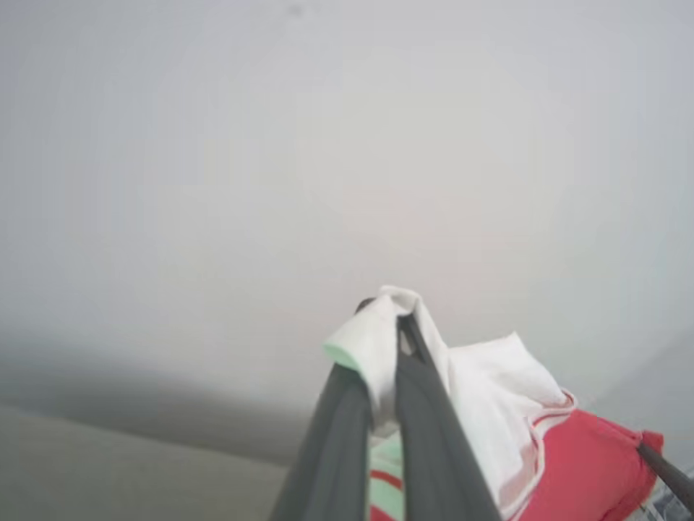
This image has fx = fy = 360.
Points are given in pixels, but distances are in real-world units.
<question>What distance is there between the spot at 4,467 and the spot at 100,493?</question>
<answer>6.3 centimeters</answer>
<question>is the camera less than 50 centimeters away from the spot at 100,493
Write 1 for yes and 0 for no.</question>
<answer>1</answer>
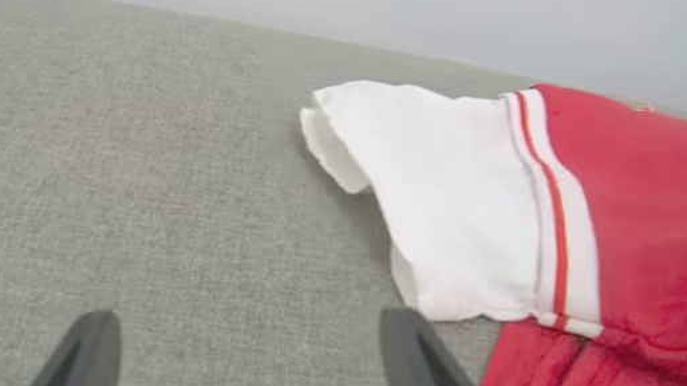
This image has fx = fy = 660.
<question>What distance is there between the spot at 533,341 and the spot at 607,10?</question>
<answer>39.3 centimeters</answer>
<question>is the camera less than 27 centimeters away from the spot at 580,22
Write 1 for yes and 0 for no.</question>
<answer>0</answer>
